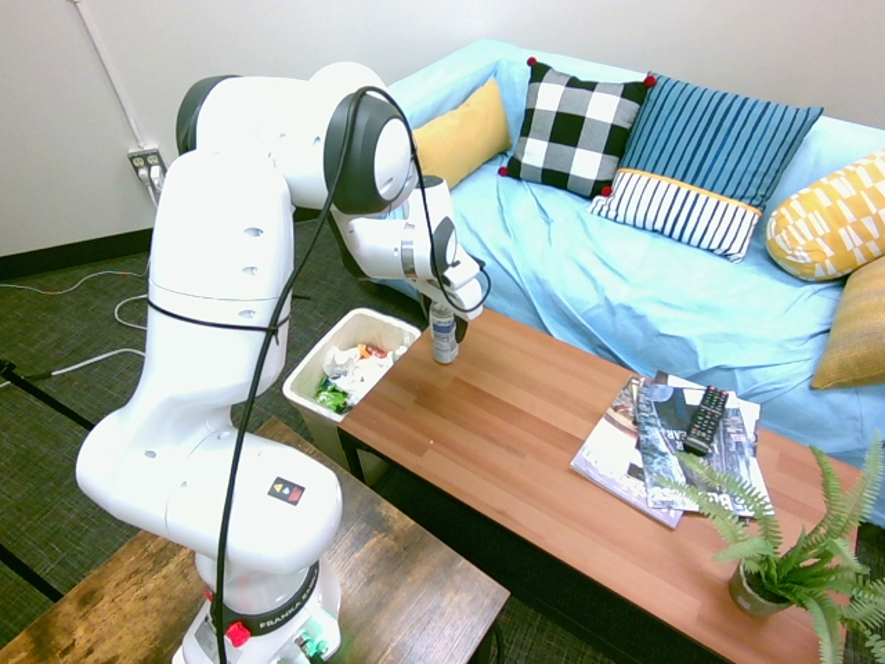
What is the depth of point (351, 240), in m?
0.81
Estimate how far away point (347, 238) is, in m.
0.81
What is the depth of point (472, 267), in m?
0.97
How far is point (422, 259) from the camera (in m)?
0.85
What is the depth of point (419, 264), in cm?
85.7
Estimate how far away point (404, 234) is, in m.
0.86
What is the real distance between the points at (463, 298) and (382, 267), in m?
0.17
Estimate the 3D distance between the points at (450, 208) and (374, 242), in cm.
15.2
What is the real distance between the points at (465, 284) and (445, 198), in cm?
15.6
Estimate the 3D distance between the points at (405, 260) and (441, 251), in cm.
5.8
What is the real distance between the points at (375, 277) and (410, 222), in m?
0.11
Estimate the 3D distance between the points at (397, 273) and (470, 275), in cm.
15.1
